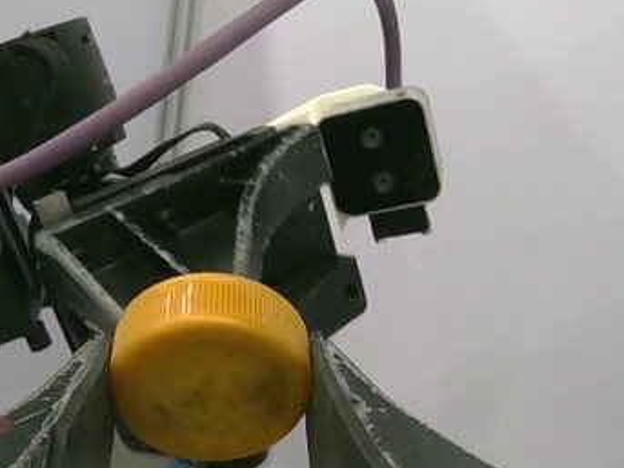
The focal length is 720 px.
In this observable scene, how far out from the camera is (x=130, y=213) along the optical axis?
215 mm

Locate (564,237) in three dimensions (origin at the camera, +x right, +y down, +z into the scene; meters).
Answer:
(0.219, 0.004, 0.649)

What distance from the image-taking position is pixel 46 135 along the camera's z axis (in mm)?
250

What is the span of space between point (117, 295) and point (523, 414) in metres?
0.562

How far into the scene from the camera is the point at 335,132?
27.4cm

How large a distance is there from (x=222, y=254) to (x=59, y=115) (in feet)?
0.279

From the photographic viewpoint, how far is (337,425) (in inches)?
3.89

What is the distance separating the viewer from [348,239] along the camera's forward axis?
2.626 feet

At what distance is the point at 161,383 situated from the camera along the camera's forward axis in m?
0.129

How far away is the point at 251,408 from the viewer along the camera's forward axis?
0.134 meters

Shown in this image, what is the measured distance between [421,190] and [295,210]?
2.35 inches

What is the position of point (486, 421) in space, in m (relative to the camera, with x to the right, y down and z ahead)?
(0.167, 0.181, 0.702)

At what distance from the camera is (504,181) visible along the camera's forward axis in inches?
26.85

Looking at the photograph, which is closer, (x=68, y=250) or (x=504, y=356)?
(x=68, y=250)

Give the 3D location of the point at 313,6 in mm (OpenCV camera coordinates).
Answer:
(0, -255, 815)

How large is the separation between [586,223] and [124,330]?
1.877 feet

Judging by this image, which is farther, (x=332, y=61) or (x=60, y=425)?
(x=332, y=61)

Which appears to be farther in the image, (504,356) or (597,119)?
(504,356)

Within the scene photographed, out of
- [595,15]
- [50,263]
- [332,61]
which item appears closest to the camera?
[50,263]

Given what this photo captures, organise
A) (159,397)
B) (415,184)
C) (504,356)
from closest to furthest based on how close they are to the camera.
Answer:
1. (159,397)
2. (415,184)
3. (504,356)

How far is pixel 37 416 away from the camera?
0.320 feet

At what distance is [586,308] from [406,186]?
0.421 m

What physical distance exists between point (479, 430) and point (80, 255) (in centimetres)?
58.3
